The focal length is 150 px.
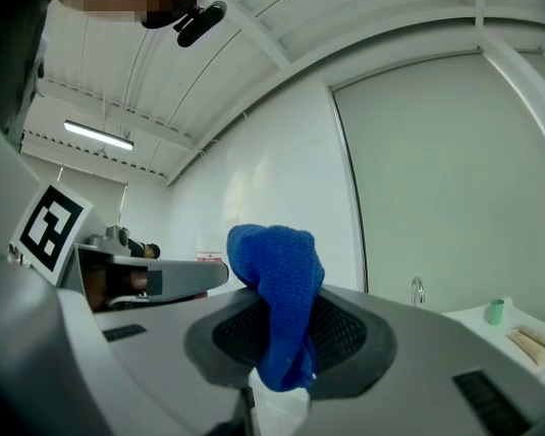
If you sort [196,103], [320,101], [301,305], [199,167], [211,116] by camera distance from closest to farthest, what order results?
1. [301,305]
2. [320,101]
3. [196,103]
4. [211,116]
5. [199,167]

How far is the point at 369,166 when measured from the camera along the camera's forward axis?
0.934m

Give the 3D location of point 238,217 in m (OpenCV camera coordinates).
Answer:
(-0.328, -0.004, 1.498)

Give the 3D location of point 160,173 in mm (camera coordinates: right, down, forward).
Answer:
(-2864, -1069, 3435)

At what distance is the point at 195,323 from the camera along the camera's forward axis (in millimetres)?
59

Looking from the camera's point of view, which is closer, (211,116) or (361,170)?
(361,170)

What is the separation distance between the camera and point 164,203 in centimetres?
362.8

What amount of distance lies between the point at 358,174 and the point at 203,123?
2.336 m

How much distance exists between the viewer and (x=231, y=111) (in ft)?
5.810

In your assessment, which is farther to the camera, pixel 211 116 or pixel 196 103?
pixel 211 116

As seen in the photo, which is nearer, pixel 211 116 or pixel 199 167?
pixel 211 116

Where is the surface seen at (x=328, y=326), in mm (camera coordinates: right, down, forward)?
(29, 61, 73)

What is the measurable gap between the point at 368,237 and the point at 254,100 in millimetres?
1939

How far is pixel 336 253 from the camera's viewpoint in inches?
32.65

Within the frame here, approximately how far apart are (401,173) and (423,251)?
0.517 meters

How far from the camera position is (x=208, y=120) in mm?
2033

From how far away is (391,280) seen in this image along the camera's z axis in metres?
0.736

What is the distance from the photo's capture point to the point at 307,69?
127.6 cm

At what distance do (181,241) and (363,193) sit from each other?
107.28 inches

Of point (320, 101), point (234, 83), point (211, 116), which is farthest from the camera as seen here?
point (211, 116)

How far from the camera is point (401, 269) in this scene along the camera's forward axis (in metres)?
0.710

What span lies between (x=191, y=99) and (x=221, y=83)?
50.1cm

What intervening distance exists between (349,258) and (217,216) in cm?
148.3
